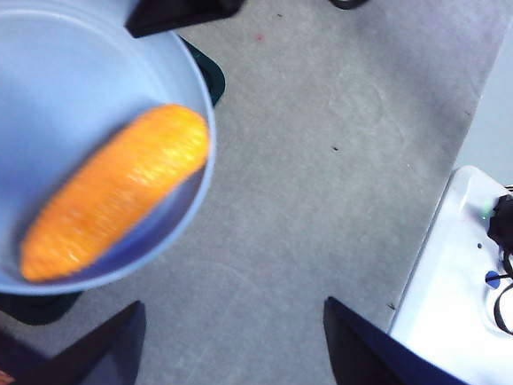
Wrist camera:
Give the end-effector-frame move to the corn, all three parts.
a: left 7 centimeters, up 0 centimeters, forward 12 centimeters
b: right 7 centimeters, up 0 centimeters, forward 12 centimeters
a
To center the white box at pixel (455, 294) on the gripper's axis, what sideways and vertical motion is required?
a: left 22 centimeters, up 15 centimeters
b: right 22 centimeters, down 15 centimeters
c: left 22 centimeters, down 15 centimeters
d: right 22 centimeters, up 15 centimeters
b
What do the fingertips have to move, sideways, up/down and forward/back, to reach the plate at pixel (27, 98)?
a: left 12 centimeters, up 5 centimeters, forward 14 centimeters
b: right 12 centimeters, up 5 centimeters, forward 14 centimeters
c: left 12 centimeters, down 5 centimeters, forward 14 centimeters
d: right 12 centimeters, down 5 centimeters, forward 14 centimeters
a
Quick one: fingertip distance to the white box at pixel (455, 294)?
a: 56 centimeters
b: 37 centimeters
b
